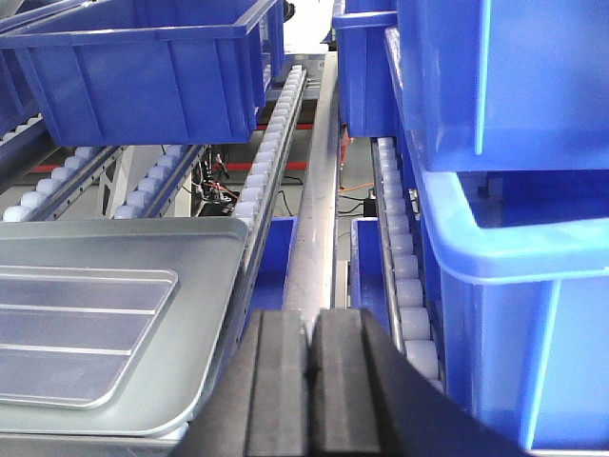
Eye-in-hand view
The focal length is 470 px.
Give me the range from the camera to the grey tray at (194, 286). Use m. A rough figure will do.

0.41 meters.

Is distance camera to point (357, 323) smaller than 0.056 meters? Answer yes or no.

No.

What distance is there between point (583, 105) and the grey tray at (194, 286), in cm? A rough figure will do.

32 centimeters.

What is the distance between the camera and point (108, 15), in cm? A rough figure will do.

86 centimeters.

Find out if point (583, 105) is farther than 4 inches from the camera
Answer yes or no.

Yes.

